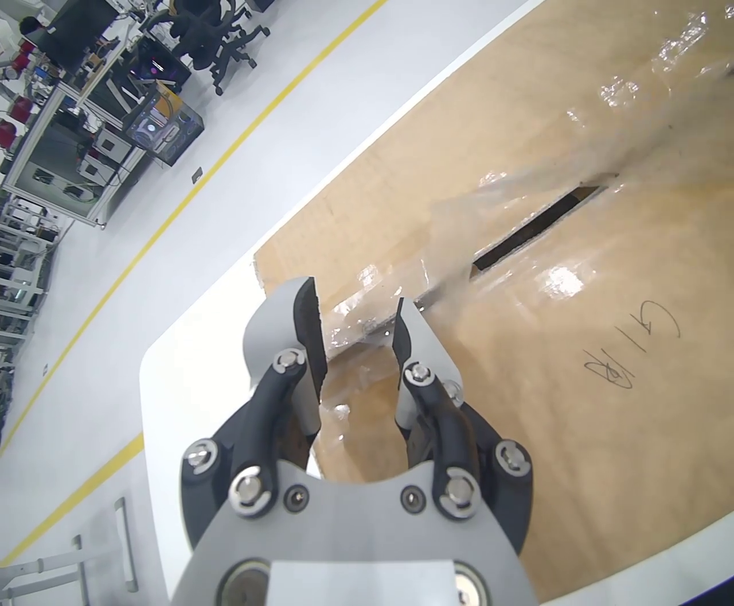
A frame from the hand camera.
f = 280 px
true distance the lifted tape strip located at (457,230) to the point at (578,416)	93 millimeters.
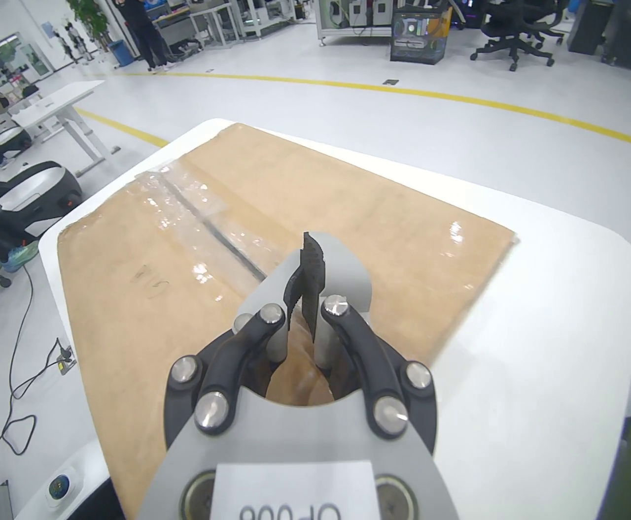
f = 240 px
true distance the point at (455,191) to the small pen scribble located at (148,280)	427 millimeters.
